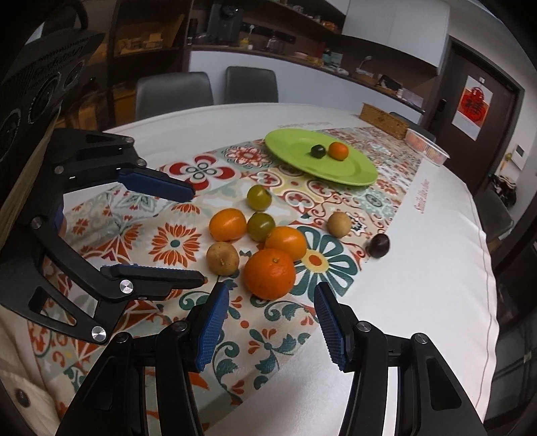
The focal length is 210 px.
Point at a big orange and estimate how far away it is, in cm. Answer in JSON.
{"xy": [269, 274], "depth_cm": 14.5}
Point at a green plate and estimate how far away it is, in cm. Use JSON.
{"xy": [291, 146], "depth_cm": 38.0}
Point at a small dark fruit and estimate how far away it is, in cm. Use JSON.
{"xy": [379, 244], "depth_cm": 20.9}
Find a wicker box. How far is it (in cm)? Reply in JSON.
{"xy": [379, 118], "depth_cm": 84.4}
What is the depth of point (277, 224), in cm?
22.7
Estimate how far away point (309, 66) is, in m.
1.287
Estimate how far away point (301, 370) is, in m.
0.126
